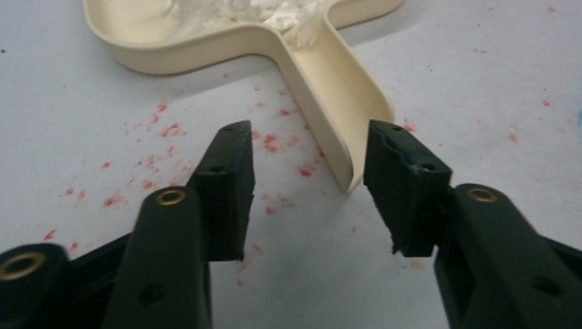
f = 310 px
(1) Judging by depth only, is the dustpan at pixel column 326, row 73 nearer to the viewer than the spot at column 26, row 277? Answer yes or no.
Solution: No.
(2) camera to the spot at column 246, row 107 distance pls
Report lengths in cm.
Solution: It's about 14.2 cm away.
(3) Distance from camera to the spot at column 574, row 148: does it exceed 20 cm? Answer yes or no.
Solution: No.
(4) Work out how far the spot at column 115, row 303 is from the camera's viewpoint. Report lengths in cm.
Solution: 5.0 cm.
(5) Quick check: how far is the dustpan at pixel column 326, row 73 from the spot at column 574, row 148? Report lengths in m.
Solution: Just about 0.113 m.
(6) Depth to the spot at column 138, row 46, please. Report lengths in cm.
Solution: About 13.5 cm from the camera.
